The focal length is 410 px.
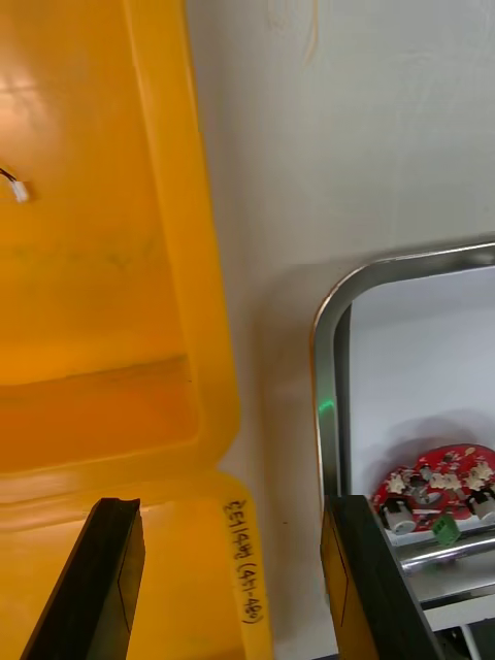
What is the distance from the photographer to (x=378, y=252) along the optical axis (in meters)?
0.212

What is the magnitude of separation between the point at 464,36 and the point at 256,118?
100mm

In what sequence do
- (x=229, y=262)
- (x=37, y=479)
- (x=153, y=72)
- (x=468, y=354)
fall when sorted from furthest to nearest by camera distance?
(x=468, y=354), (x=229, y=262), (x=37, y=479), (x=153, y=72)

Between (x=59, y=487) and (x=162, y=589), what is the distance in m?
0.174

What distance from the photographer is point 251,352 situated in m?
0.224

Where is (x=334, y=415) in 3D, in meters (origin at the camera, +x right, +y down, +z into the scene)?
(0.050, 0.049, 0.209)

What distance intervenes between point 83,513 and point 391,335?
17.7cm

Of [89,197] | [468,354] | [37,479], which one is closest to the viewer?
[37,479]

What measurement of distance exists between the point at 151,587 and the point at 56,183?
10.53 inches

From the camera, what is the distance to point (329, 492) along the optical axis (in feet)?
0.744

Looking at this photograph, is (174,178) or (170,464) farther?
(170,464)

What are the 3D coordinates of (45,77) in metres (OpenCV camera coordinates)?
(-0.079, -0.099, 0.164)

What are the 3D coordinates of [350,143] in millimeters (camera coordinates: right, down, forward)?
(53, -83, 190)

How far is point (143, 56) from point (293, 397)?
0.603 feet

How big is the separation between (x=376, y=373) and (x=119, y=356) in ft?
0.477

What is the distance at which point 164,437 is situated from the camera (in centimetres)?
16.4

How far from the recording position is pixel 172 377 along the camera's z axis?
206 millimetres

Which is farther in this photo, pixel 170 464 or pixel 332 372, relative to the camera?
pixel 332 372

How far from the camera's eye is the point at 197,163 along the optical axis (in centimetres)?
12.3

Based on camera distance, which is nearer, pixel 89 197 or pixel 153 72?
pixel 153 72

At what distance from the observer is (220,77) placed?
0.569 ft

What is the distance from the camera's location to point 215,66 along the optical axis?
0.563ft

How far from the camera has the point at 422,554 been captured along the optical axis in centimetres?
29.3
